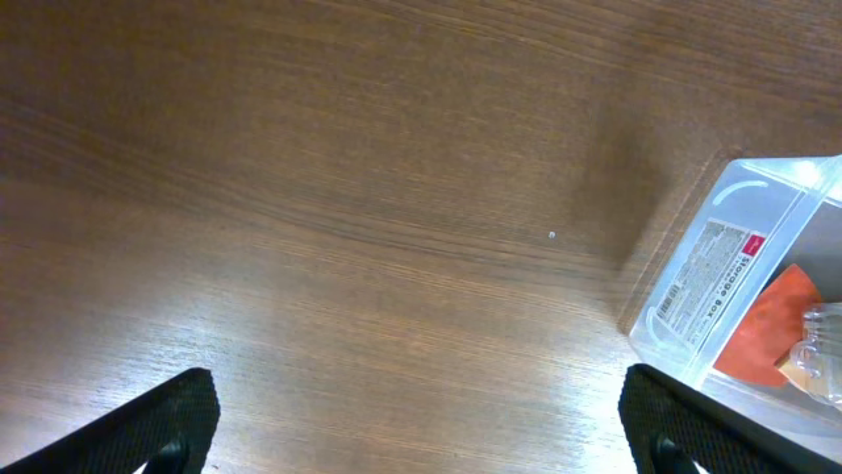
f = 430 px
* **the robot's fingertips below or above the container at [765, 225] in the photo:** below
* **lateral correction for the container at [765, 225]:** right
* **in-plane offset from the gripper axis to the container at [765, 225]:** right: 0.199 meters, then down: 0.029 meters
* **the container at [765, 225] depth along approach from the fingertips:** 0.153 meters
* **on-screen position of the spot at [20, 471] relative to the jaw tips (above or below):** below
